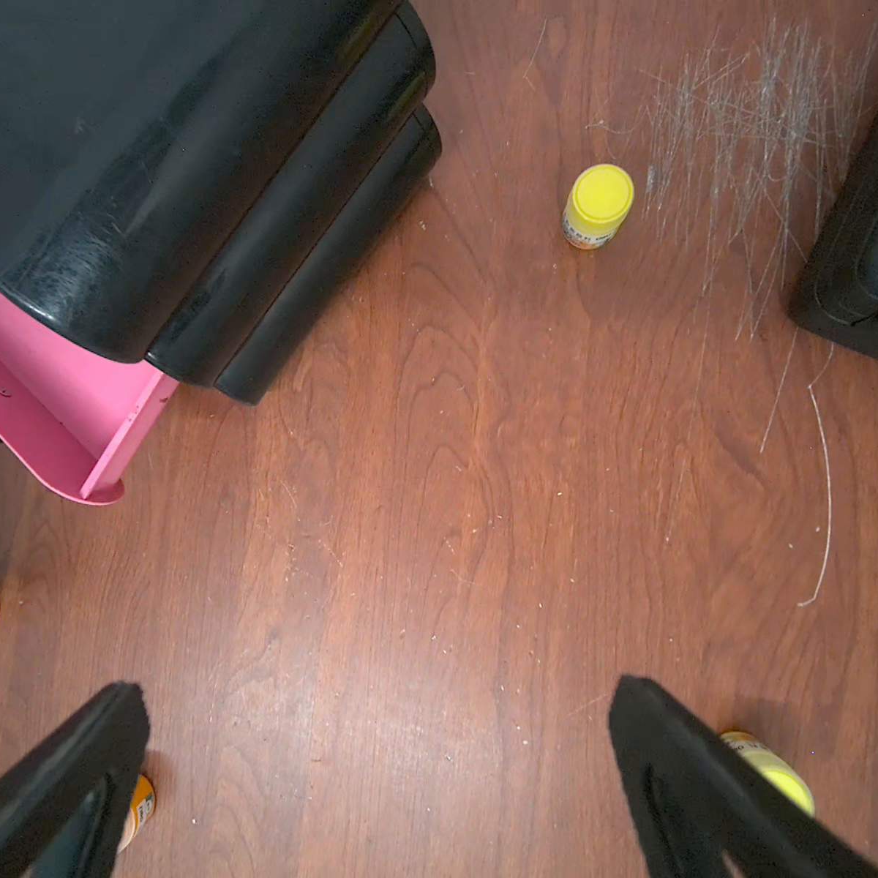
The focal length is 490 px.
The paint can @ (603, 190) is on the left or the right of the end effector?
Options: right | left
-> right
How far ahead along the tool axis is the paint can @ (603, 190) from the TCP?
Options: 0.42 meters | 0.24 meters
-> 0.24 meters
